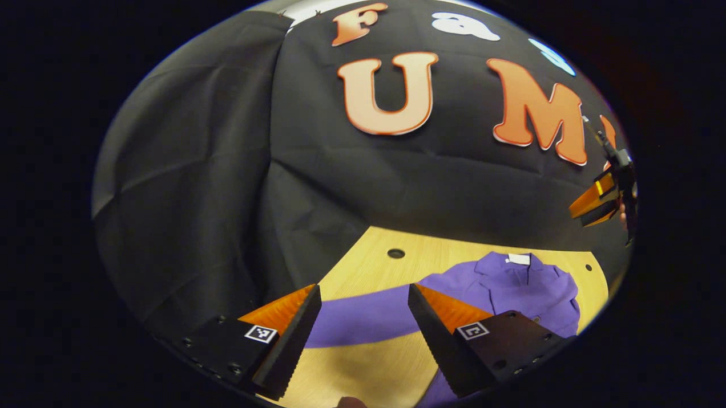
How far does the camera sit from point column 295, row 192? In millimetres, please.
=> 847 millimetres.
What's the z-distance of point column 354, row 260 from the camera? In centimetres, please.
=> 54 centimetres.
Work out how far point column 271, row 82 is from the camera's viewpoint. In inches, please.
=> 27 inches.
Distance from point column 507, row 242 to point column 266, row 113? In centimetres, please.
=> 126 centimetres.
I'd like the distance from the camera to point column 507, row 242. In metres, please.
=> 0.53 metres.
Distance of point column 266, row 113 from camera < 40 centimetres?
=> No.
